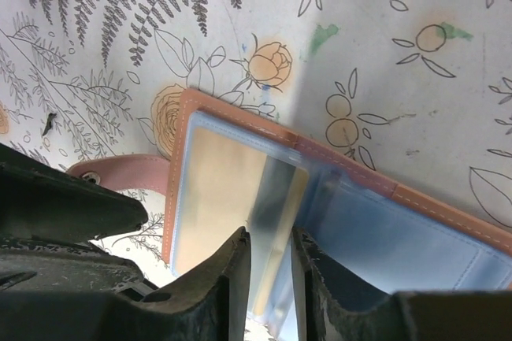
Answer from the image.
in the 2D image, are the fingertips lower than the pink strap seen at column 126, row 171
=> Yes.
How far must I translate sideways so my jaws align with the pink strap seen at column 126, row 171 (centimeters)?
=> That's 7.3cm to the left.
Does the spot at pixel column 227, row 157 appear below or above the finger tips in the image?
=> The spot at pixel column 227, row 157 appears above the finger tips in the image.
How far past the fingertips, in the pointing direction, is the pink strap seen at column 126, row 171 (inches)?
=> 1.5in more.
